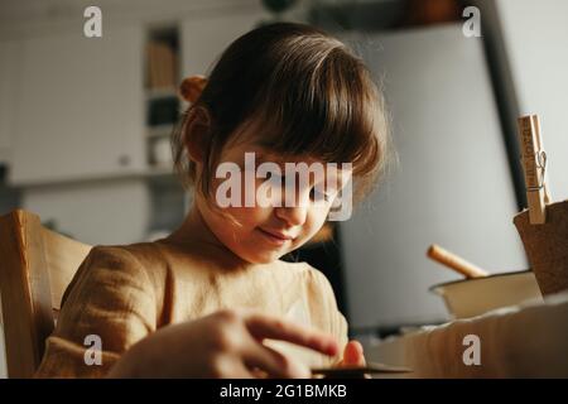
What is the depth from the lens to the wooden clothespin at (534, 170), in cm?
41.7
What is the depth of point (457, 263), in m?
0.668
